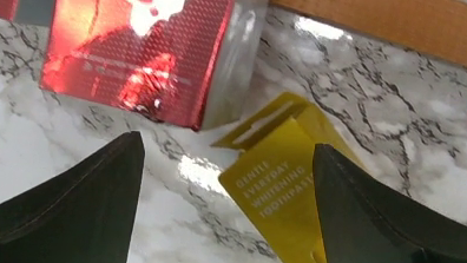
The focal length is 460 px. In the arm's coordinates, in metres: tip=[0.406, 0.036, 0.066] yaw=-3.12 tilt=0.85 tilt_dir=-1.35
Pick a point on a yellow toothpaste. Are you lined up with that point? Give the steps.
Yellow toothpaste: pixel (293, 198)
Spot straight below the gripper: (245, 140)
Error right in the image: about 0.022 m
Error up in the image: about -0.016 m
Image right, in the arm's axes = (cos(yaw), sin(yaw)) = (cos(-3.12), sin(-3.12)) = (-1.000, -0.022)
Image up, in the arm's axes = (-sin(yaw), cos(yaw)) = (0.022, -1.000)
Move = error right * image right + error up * image up = 0.022 * (-1.000, -0.022) + (-0.016) * (0.022, -1.000) = (-0.022, 0.016) m
New position = tip + move = (0.406, 0.036) + (-0.022, 0.016) = (0.384, 0.052) m
Length of the move = sqrt((-0.022)^2 + 0.016^2) = 0.027 m
Lined up (within 0.02 m)? 0.027 >= 0.02, so no
